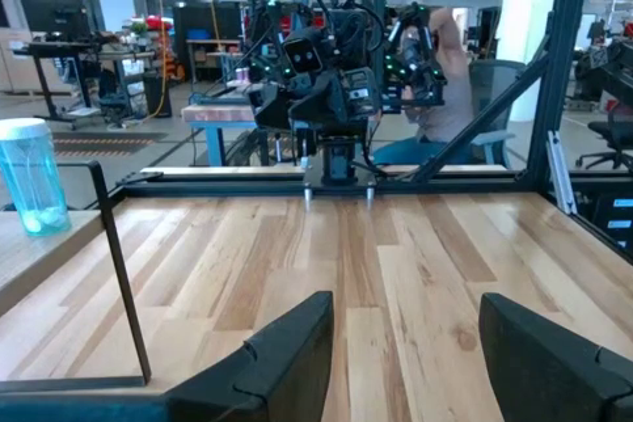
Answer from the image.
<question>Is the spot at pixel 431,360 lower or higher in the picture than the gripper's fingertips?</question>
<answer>lower</answer>
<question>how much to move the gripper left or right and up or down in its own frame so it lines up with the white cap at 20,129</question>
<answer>left by 0.198 m; up by 0.035 m</answer>
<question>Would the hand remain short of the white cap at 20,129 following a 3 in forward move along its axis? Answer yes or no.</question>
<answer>yes</answer>
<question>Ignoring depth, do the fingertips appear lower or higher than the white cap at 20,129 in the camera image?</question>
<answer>lower</answer>
